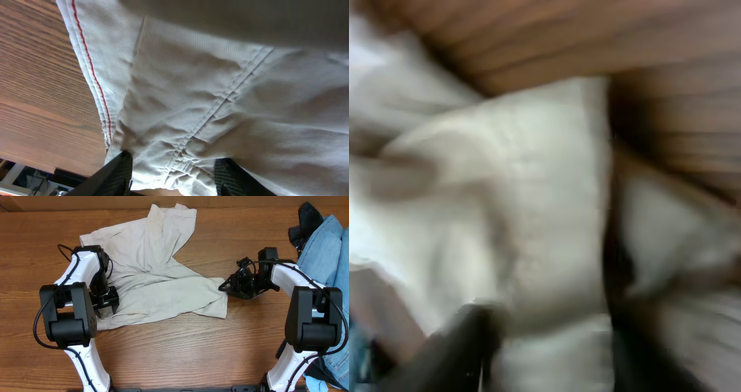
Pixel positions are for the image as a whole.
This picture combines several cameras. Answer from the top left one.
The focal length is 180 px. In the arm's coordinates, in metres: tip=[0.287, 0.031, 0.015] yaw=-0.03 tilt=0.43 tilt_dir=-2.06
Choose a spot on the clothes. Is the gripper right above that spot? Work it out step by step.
Clothes: at (218, 82)
Spot straight below the gripper: (175, 150)
Gap right in the image ≈ 0.015 m
Gap up in the image ≈ 0.045 m
Image right, in the arm's axes = (cos(yaw), sin(yaw)) = (cos(-0.03), sin(-0.03)) = (1.000, -0.030)
Image up, in the arm's axes = (-sin(yaw), cos(yaw)) = (0.030, 1.000)
Move = gap right · image right + gap up · image up = 0.015 · (1.000, -0.030) + 0.045 · (0.030, 1.000) = (0.016, 0.045) m
Target = tip + move = (0.287, 0.031) + (0.016, 0.045) = (0.303, 0.076) m
Distance to move = √(0.016² + 0.045²) = 0.048 m
Lined up (within 0.02 m)? 0.048 ≥ 0.02, so no
